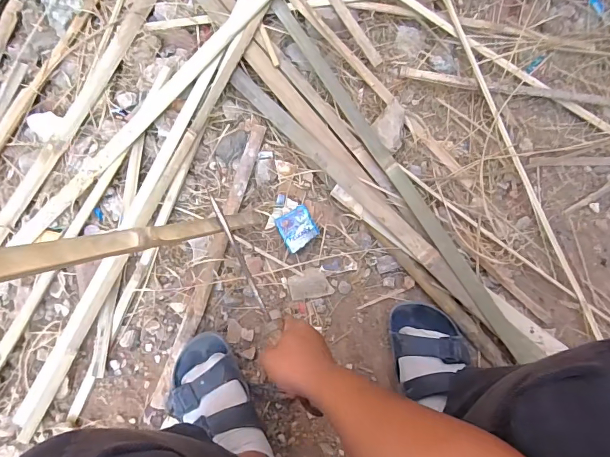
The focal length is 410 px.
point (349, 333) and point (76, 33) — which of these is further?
point (76, 33)

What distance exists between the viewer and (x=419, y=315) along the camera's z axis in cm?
65.7

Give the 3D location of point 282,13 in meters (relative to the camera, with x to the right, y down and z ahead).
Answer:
(-0.043, -0.394, 0.748)

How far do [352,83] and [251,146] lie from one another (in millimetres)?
220

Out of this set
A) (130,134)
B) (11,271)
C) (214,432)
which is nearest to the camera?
(11,271)

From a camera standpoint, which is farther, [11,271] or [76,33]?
[76,33]

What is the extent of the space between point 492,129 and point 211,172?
1.633ft

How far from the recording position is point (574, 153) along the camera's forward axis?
27.86 inches

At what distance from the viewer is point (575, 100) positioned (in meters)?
0.709

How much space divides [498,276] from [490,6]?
0.492 m

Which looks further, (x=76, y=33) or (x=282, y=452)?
(x=76, y=33)

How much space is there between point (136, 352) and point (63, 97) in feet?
1.616

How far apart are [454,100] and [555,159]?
19.9cm

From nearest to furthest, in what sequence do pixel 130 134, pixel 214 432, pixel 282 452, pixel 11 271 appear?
pixel 11 271
pixel 214 432
pixel 282 452
pixel 130 134

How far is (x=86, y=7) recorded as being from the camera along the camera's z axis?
770 millimetres

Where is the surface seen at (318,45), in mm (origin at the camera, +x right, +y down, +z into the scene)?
(24, -345, 771)

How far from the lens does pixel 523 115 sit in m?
0.738

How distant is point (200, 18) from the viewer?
2.537 ft

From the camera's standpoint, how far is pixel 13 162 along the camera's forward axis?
0.748 metres

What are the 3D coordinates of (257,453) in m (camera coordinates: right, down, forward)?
(-0.067, 0.312, 0.567)

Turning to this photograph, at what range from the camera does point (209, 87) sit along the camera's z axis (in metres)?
0.725

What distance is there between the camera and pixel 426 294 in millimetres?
676

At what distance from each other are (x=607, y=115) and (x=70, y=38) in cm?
97.7
